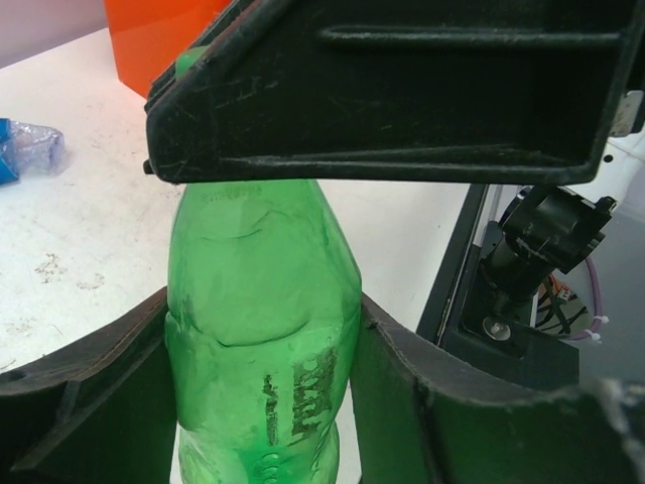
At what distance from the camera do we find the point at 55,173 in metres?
0.497

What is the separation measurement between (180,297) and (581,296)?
1.888 feet

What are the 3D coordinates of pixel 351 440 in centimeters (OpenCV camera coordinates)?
(2.4, 16.7, 36.8)

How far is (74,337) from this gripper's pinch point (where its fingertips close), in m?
0.306

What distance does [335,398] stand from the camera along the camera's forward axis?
0.116 m

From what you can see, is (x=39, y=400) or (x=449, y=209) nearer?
(x=39, y=400)

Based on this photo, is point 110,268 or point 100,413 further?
point 110,268

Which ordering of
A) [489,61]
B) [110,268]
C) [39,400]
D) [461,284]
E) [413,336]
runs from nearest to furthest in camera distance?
[39,400], [489,61], [413,336], [110,268], [461,284]

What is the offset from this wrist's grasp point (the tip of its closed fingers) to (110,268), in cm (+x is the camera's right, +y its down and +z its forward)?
(-19.7, 0.8, 27.8)

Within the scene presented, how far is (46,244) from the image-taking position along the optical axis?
42.6 cm

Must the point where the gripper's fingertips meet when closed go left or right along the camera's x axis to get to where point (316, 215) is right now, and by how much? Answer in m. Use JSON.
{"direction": "right", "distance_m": 0.018}

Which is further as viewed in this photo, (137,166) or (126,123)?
(126,123)

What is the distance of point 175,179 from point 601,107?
7.5 centimetres

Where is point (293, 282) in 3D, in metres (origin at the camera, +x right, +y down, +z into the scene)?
(-0.007, 0.009, 0.099)

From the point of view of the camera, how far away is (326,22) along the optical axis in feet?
0.235

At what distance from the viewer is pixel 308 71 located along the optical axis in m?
0.074

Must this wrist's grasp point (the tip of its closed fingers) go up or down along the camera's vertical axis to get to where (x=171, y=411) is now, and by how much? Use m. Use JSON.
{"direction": "down", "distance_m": 0.031}

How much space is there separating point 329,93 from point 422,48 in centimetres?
1.7

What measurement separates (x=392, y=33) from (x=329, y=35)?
0.034 feet

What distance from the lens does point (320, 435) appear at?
4.80 inches

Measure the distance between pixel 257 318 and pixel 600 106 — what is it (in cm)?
7.6

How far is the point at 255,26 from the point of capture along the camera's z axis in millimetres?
69

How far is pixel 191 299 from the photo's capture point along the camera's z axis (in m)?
0.097

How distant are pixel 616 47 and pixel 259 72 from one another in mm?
57

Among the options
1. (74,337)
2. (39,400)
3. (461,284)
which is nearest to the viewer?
(39,400)

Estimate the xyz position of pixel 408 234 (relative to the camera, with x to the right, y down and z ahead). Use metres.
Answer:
(0.107, -0.009, 0.564)

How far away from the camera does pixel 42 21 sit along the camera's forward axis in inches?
26.03
